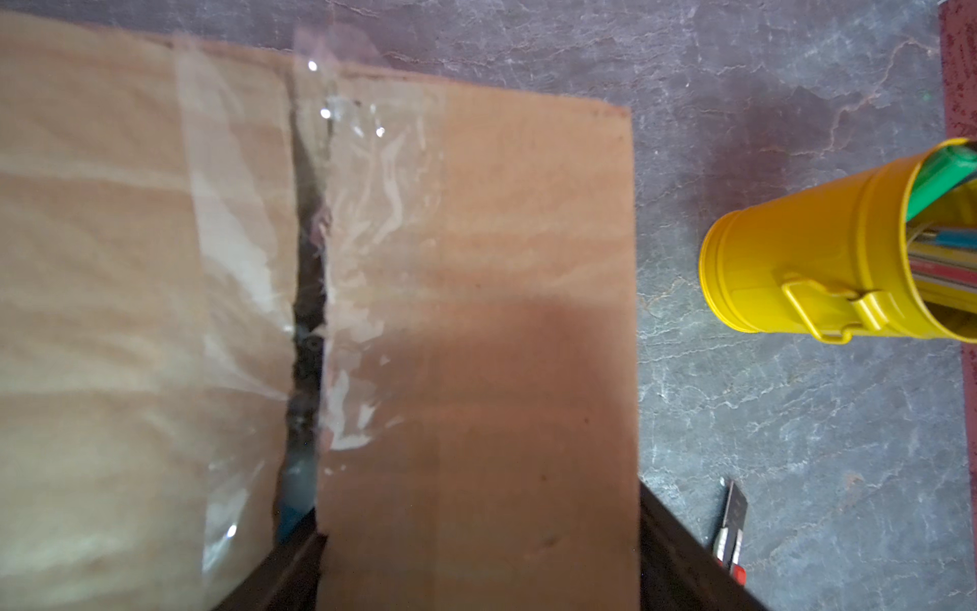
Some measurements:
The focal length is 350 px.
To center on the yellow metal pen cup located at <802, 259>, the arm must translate right.
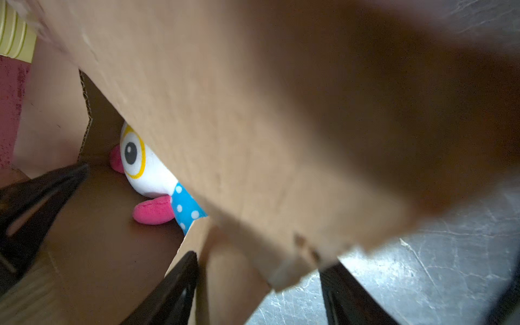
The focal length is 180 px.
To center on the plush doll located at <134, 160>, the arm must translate left.
